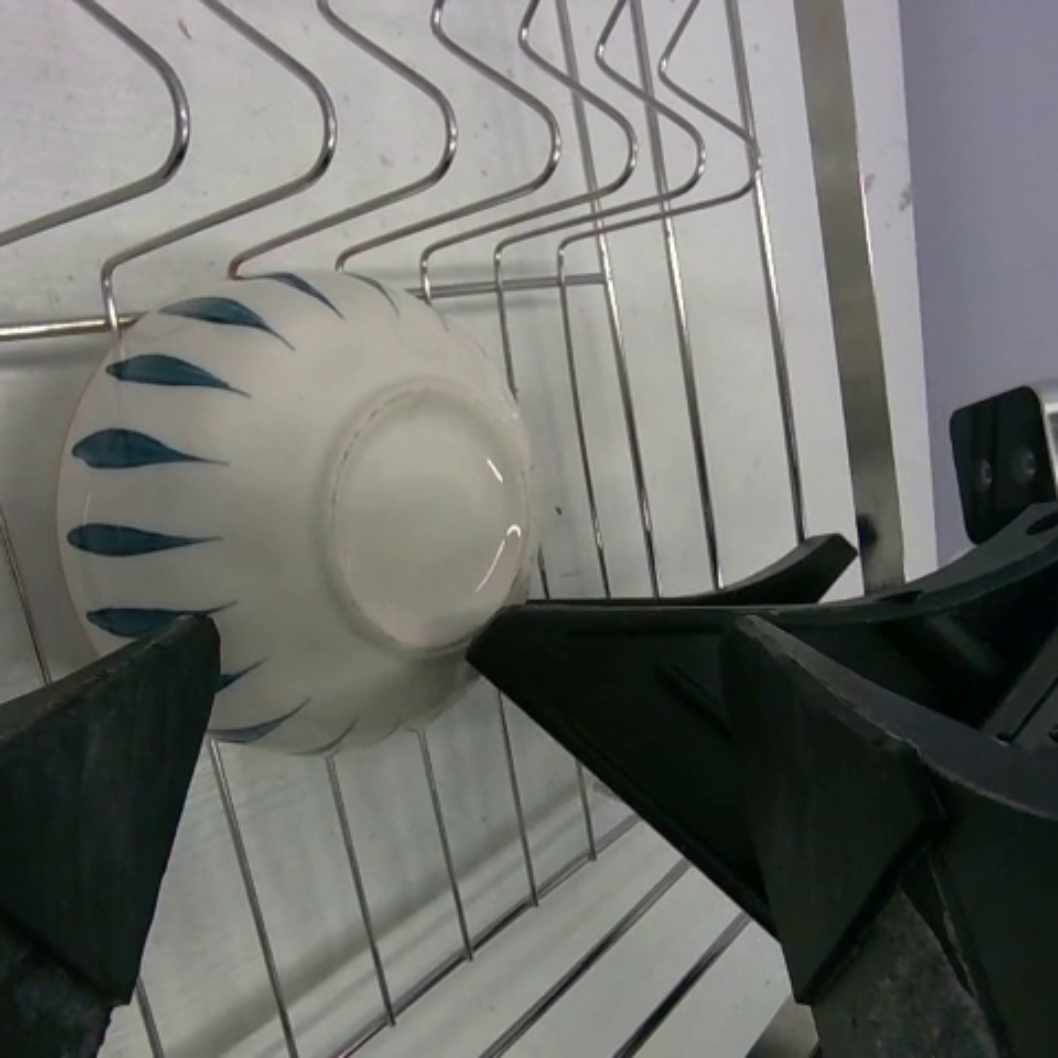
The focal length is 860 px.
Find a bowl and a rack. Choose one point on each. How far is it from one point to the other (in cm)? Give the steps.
Bowl: pixel (300, 457), depth ~ 15.4 cm
Rack: pixel (657, 155), depth ~ 35.2 cm
Offset across the image ~ 17.4 cm
Depth offset = 35.2 - 15.4 = 19.8 cm
Distance = sqrt(offset across the image**2 + depth offset**2) = sqrt(17.4**2 + 19.8**2) = 26.4 cm
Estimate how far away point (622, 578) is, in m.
0.343
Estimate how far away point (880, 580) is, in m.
0.258
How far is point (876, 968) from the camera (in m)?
0.094
